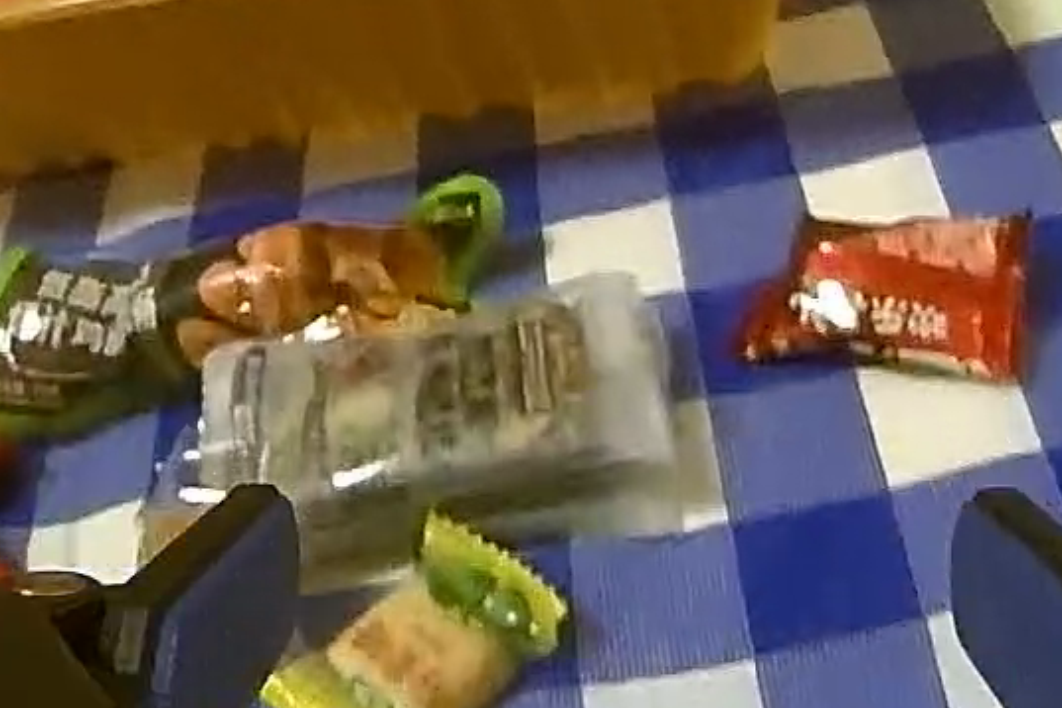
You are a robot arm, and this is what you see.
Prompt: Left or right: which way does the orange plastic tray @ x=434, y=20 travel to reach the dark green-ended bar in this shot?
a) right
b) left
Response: b) left

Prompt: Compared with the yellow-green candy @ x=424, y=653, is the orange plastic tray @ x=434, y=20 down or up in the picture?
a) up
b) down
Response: a) up

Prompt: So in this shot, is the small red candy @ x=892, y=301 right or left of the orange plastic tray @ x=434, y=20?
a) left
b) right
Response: b) right

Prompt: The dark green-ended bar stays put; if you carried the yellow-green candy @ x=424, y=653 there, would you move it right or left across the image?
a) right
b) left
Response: b) left

